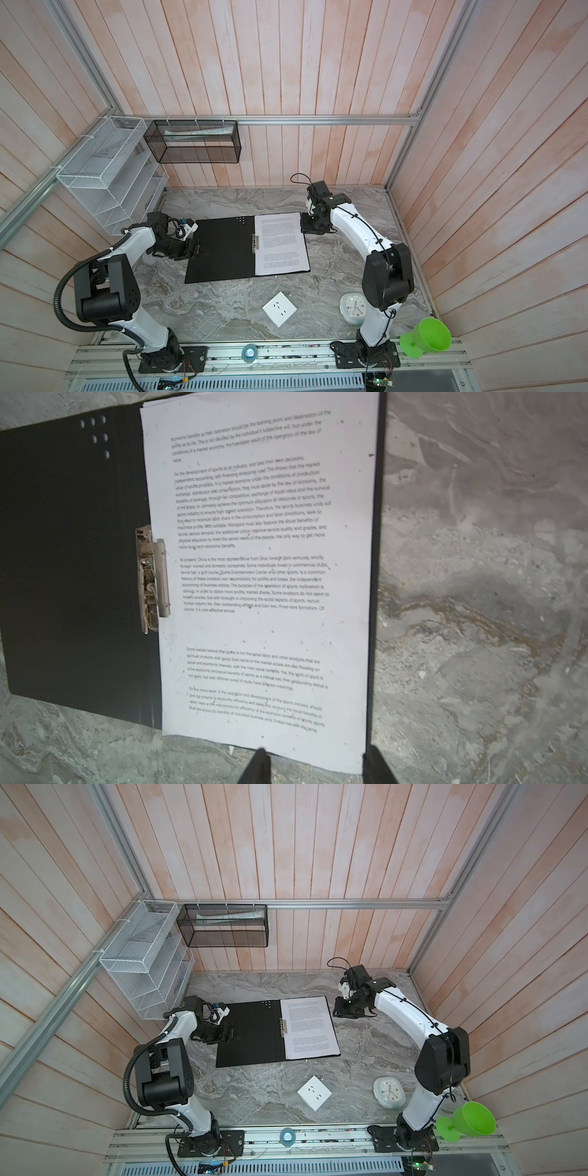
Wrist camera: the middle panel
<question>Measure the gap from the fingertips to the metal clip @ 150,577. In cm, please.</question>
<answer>25.3</answer>
